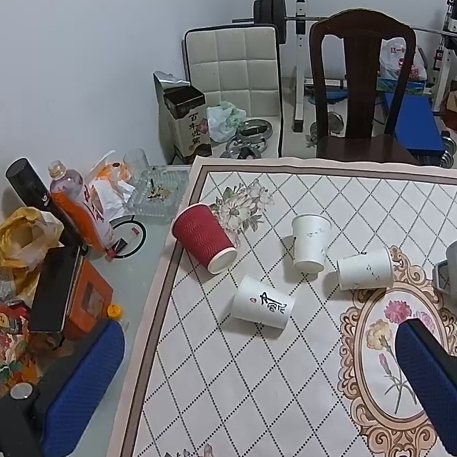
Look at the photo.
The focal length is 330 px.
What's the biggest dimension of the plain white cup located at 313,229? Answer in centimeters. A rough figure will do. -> 10 cm.
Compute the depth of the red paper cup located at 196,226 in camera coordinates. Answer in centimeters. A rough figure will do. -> 57 cm.
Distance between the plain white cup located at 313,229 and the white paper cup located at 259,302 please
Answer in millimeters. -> 162 mm.
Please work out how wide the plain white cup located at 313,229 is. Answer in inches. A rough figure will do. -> 2 in.
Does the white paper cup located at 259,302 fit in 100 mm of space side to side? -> Yes.
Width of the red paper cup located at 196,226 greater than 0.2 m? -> No.
